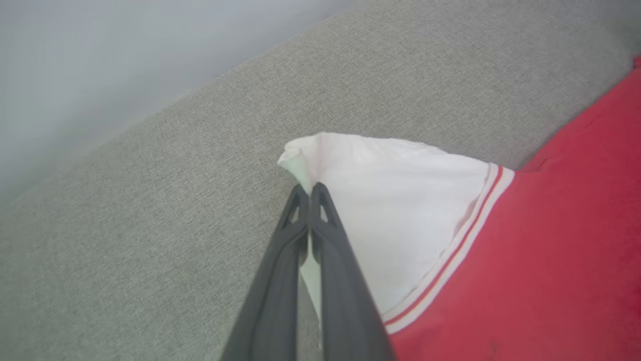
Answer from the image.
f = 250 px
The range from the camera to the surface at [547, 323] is 157 mm.
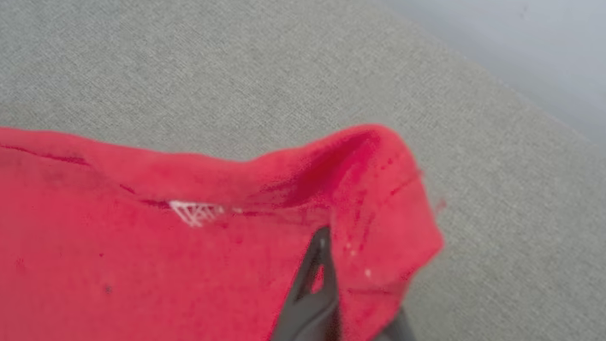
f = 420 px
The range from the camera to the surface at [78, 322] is 204 mm.
